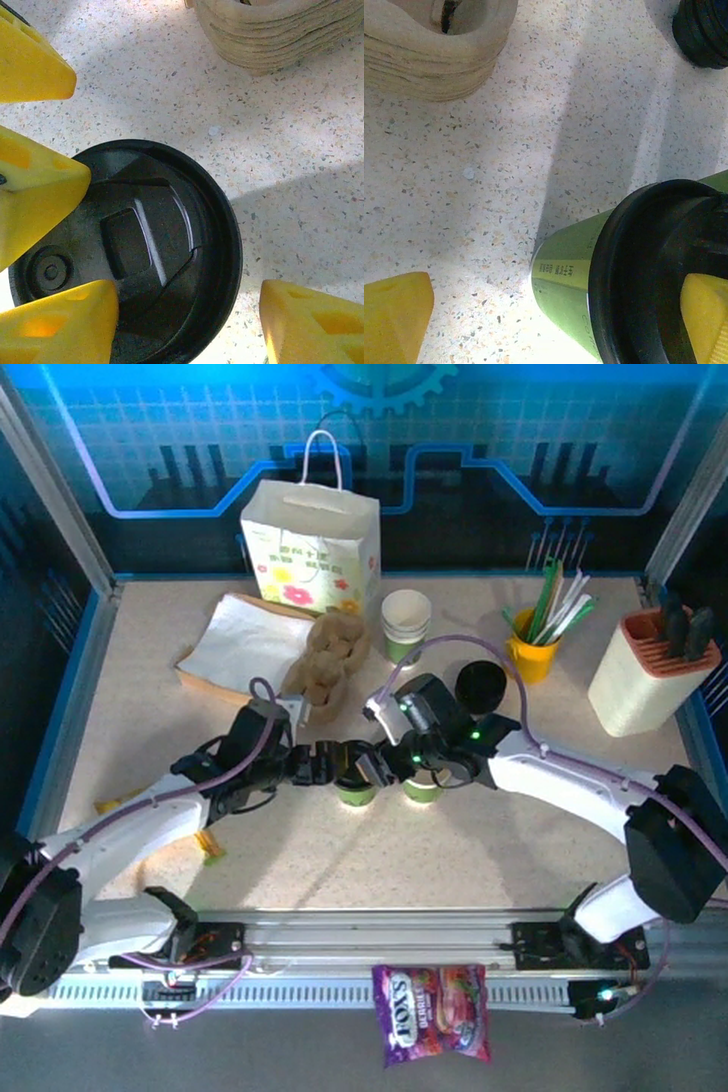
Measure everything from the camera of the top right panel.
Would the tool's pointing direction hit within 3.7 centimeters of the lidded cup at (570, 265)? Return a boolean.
True

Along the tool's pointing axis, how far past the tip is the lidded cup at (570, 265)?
27 millimeters.

